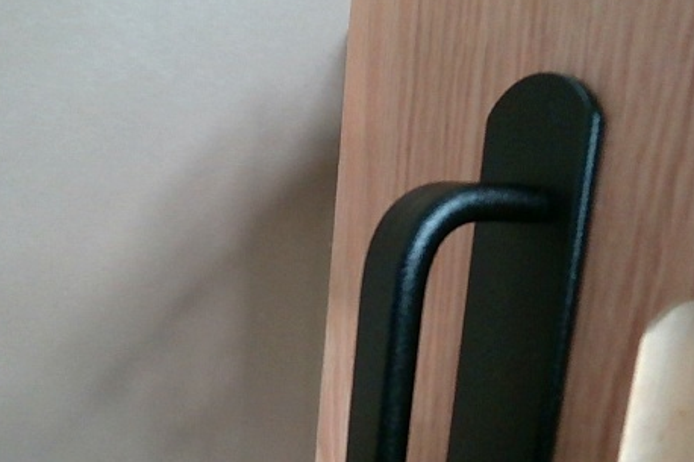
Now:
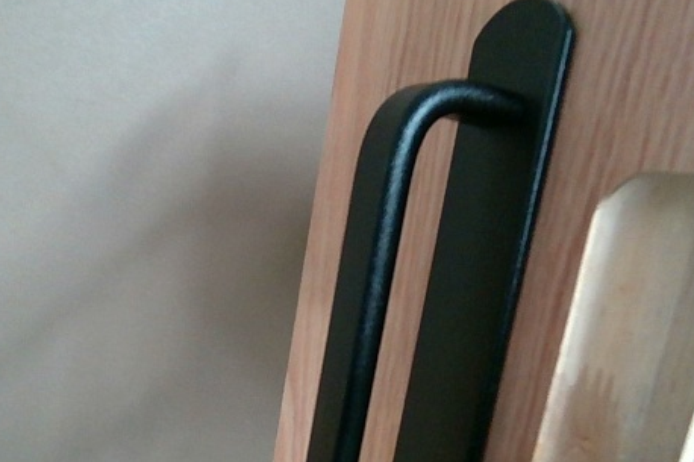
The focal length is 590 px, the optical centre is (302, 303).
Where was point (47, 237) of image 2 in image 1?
out of view
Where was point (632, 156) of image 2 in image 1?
moved
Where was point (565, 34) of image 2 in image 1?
moved
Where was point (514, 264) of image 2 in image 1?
moved
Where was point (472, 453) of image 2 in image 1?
moved
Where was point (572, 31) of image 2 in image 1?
moved
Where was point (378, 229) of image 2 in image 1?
moved
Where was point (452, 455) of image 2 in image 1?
moved
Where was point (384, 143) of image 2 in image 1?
moved
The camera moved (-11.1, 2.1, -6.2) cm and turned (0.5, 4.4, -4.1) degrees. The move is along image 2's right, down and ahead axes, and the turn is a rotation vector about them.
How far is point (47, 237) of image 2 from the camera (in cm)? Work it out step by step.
In image 1: out of view, so can't triangulate
Depth by eye ≈ 33.6 cm
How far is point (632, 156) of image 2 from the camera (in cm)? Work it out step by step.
In image 1: it moved, so can't triangulate
Depth by eye ≈ 10.6 cm
